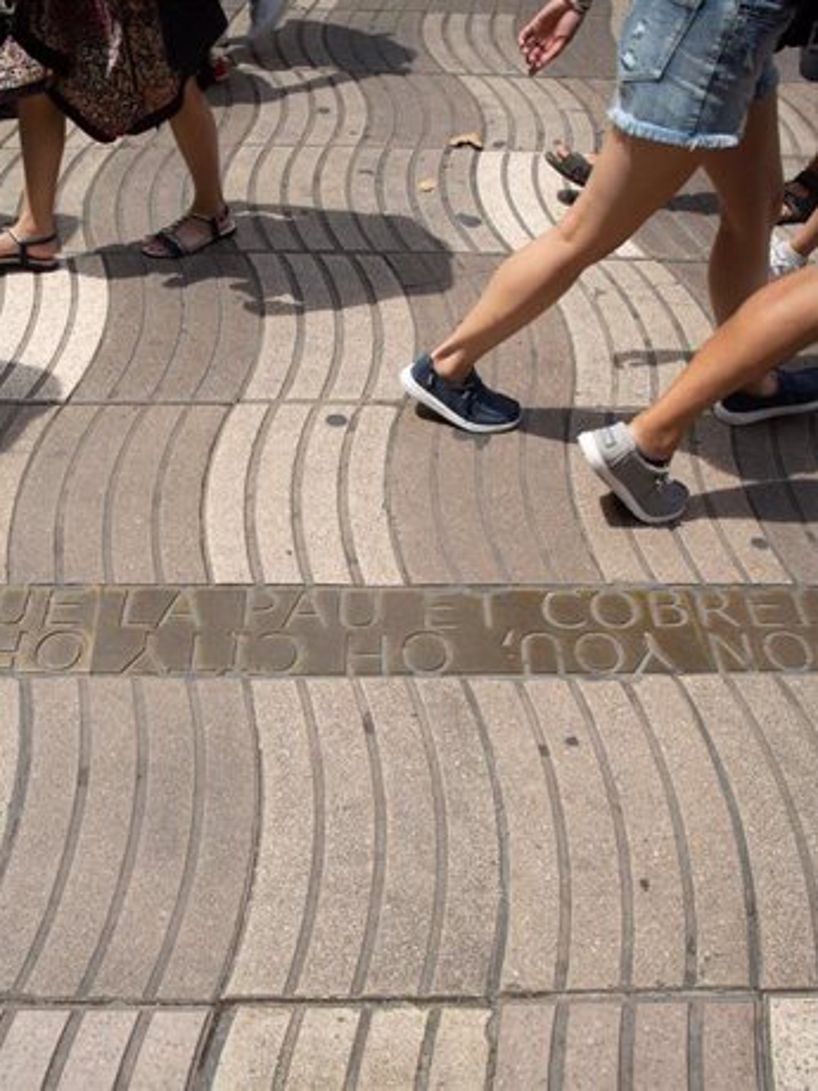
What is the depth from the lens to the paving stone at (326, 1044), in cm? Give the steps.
Edge pixels: (332, 1008), (312, 1090)
Physical size across the line of sight ~ 13.5 cm
Apparent size = sqrt((332 - 312)**2 + (1090 - 1008)**2) = 84 px
Focal length ~ 1200 px
Depth = focal length * physical size / apparent size = 1200 * 13.5 / 84 = 192.9 cm
